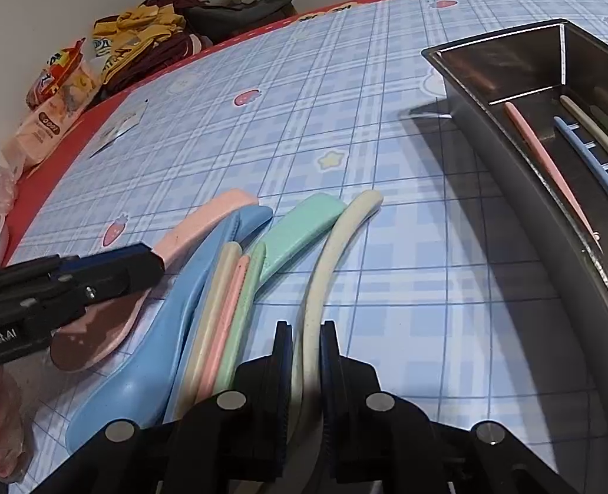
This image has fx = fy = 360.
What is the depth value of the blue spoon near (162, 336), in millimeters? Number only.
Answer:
136
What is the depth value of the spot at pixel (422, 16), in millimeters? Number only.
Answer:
284
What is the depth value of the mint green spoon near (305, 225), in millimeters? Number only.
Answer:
157
